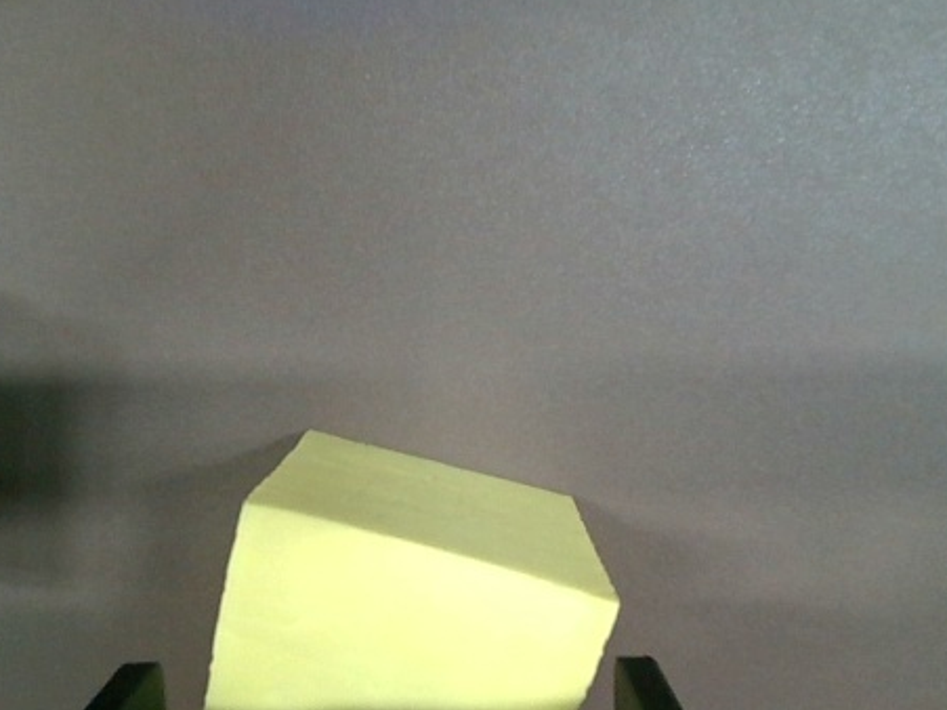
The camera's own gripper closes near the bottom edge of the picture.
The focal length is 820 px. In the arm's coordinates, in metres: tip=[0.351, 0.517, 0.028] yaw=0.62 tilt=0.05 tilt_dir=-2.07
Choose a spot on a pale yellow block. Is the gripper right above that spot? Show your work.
Pale yellow block: at (400, 664)
Spot straight below the gripper: (392, 677)
Gap right in the picture ~ 0.004 m
Gap up in the picture ~ 0.018 m
Picture right, in the arm's axes = (cos(yaw), sin(yaw)) = (cos(0.62), sin(0.62)) = (0.814, 0.581)
Picture up, in the arm's axes = (-sin(yaw), cos(yaw)) = (-0.581, 0.814)
Move = gap right * picture right + gap up * picture up = 0.004 * (0.814, 0.581) + 0.018 * (-0.581, 0.814) = (-0.007, 0.017) m
Goal = tip + move = (0.351, 0.517) + (-0.007, 0.017) = (0.344, 0.534) m
Distance to move = sqrt((-0.007)**2 + 0.017**2) = 0.018 m
Lined up (within 0.02 m)? 0.018 < 0.02, so yes
